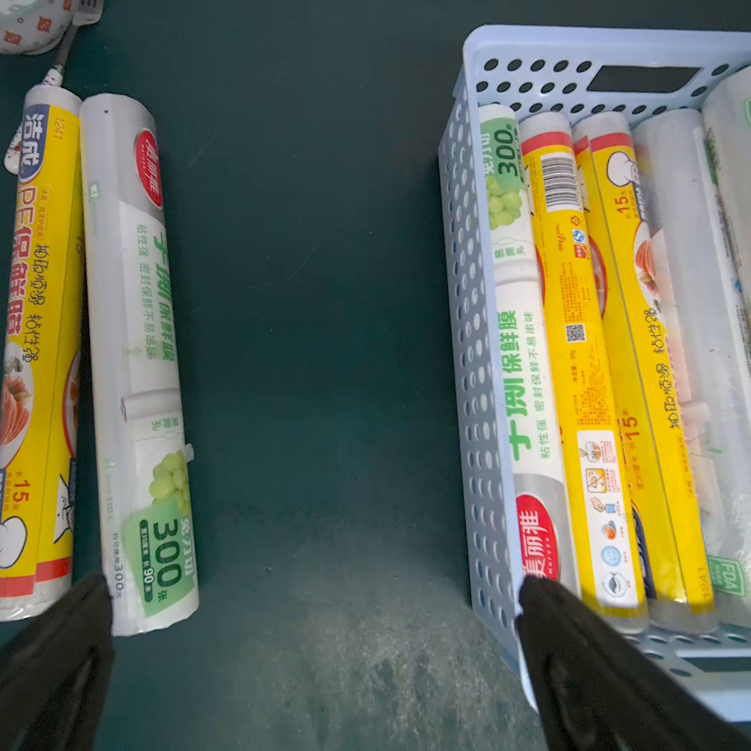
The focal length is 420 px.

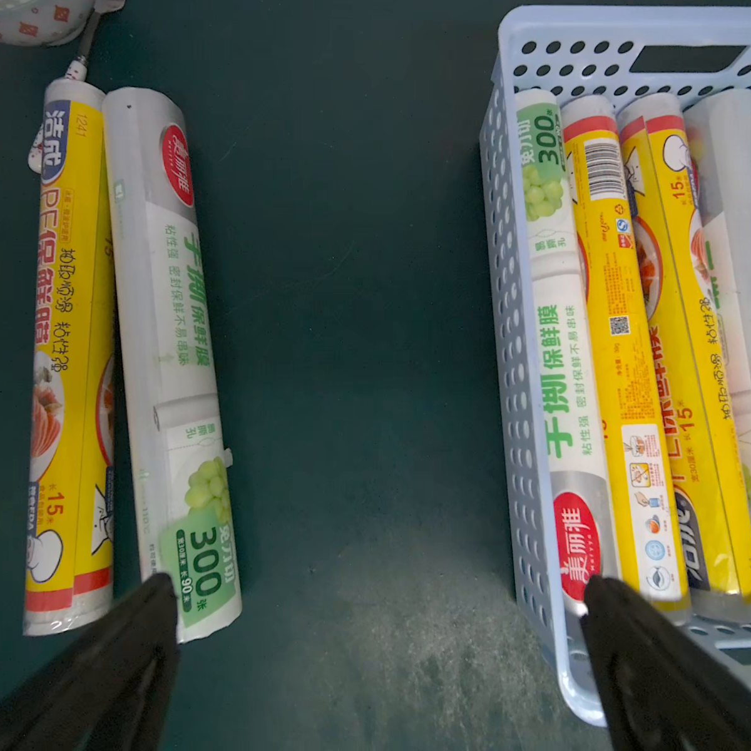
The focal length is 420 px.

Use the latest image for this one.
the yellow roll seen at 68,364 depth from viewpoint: 0.239 meters
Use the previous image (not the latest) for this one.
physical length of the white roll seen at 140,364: 0.297 meters
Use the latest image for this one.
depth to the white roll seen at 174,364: 0.232 meters
